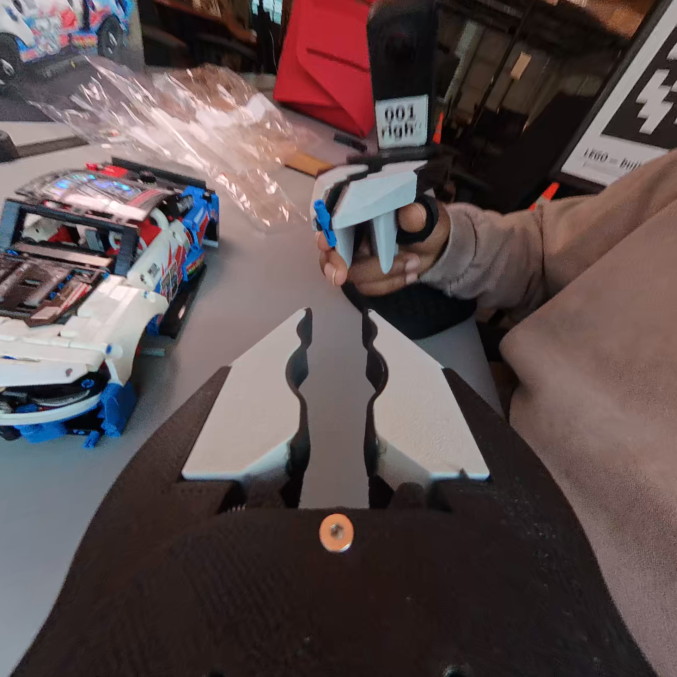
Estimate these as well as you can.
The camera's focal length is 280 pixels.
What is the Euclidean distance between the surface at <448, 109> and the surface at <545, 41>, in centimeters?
~149 centimeters
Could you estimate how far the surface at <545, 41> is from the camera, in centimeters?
~427 centimeters
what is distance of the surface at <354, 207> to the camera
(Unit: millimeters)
~135 millimeters
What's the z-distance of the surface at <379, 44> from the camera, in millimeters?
~189 millimeters
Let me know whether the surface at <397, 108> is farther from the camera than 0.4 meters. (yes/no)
No
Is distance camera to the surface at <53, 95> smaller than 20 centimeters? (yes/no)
No
